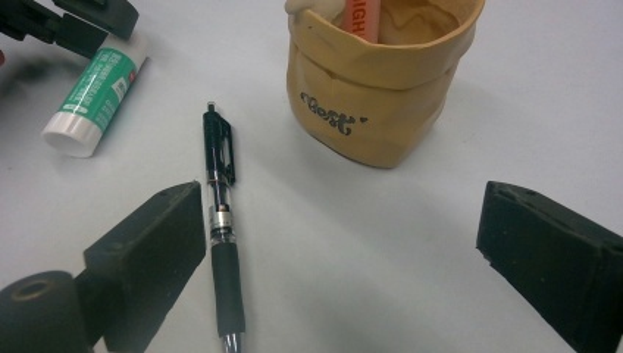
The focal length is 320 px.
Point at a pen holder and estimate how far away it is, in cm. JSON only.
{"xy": [369, 88], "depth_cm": 12.6}
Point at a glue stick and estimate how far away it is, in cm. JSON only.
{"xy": [77, 127], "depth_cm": 17.7}
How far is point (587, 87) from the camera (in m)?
0.192
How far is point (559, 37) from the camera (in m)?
0.218
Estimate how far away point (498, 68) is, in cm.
20.6
